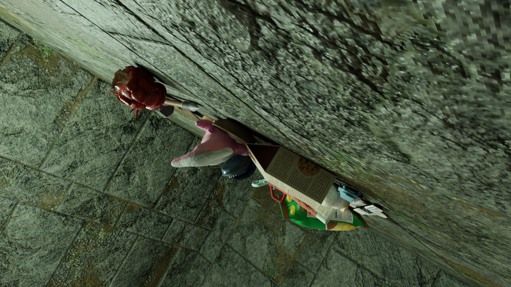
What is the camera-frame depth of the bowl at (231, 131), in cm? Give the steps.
Edges: (218, 119), (255, 143)
Real size across the view ~ 10.4 cm
Size in the image = sqrt((255 - 218)**2 + (143 - 119)**2) = 44 px
Focal length ~ 370 px
Distance from the camera = focal length * real size / size in the image = 370 * 10.4 / 44 = 87.5 cm
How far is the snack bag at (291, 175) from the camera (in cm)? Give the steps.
Edges: (246, 145), (327, 193)
Real size across the view ~ 21.5 cm
Size in the image = sqrt((327 - 246)**2 + (193 - 145)**2) = 94 px
Distance from the camera = focal length * real size / size in the image = 370 * 21.5 / 94 = 84.6 cm
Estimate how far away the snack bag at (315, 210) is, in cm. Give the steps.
Edges: (270, 193), (331, 217)
Real size across the view ~ 18.6 cm
Size in the image = sqrt((331 - 270)**2 + (217 - 193)**2) = 66 px
Distance from the camera = focal length * real size / size in the image = 370 * 18.6 / 66 = 104.3 cm
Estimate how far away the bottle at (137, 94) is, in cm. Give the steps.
Edges: (118, 70), (157, 109)
Real size across the view ~ 12.8 cm
Size in the image = sqrt((157 - 118)**2 + (109 - 70)**2) = 55 px
Distance from the camera = focal length * real size / size in the image = 370 * 12.8 / 55 = 86.1 cm
